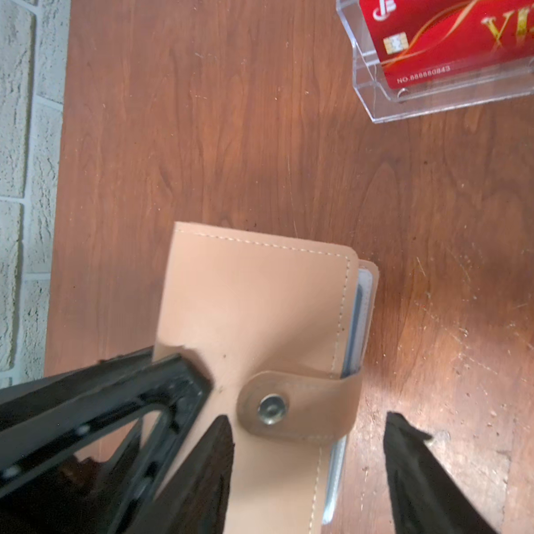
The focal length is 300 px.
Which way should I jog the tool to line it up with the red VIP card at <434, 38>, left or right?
Right

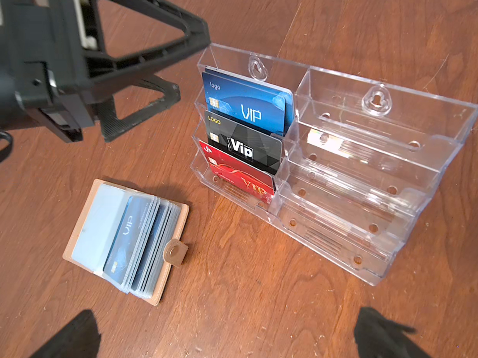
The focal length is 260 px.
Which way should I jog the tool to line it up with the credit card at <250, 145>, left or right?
Right

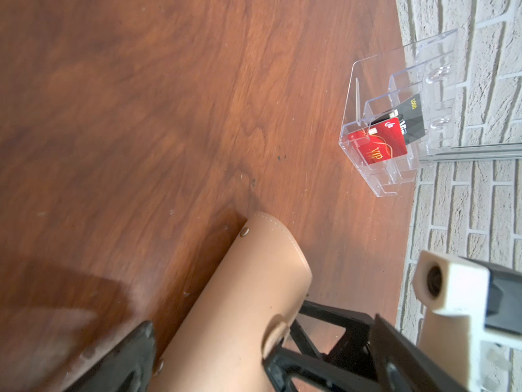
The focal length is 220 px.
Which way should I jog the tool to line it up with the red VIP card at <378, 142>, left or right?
Right

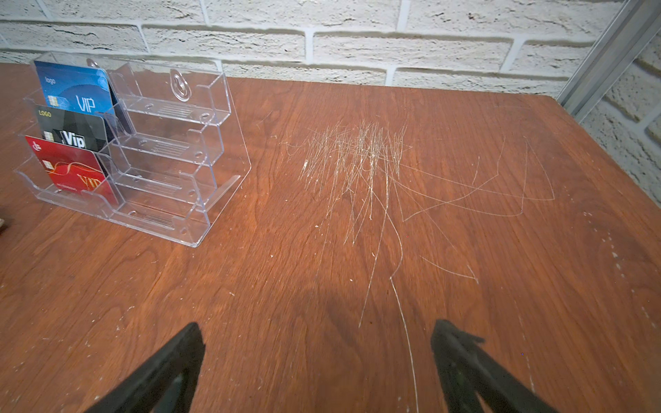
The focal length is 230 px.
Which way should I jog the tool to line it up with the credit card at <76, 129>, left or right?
Left

